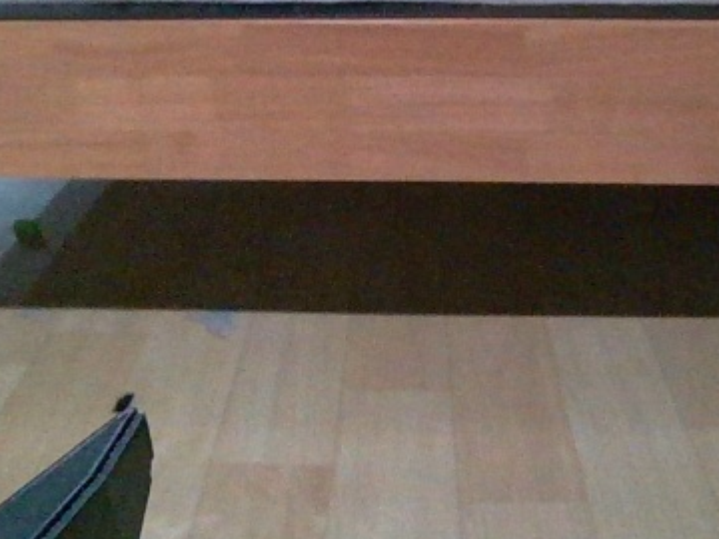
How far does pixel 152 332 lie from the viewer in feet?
3.437

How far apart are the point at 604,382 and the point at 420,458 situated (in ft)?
0.829

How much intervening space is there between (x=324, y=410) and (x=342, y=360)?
0.300ft

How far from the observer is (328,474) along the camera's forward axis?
32.69 inches

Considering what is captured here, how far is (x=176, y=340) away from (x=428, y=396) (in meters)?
0.335

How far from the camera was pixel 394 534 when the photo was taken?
0.759m

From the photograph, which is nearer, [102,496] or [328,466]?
[102,496]

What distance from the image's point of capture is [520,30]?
0.729 meters

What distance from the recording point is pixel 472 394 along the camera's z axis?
0.928 m

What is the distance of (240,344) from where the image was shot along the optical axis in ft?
3.346

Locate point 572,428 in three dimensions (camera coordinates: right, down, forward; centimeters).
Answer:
(23.7, 17.6, 87.2)

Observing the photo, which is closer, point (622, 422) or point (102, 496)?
point (102, 496)

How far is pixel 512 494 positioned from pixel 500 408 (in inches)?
5.12

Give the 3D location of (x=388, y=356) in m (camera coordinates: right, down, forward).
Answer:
(0.037, 0.108, 0.991)

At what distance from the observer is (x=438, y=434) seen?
0.873 meters

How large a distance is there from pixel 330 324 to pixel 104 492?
3.161ft

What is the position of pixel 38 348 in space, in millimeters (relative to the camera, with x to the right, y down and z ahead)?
(-404, 100, 1026)

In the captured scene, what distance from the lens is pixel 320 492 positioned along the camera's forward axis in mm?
809

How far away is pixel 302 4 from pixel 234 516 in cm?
50.0

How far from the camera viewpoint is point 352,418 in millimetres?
900
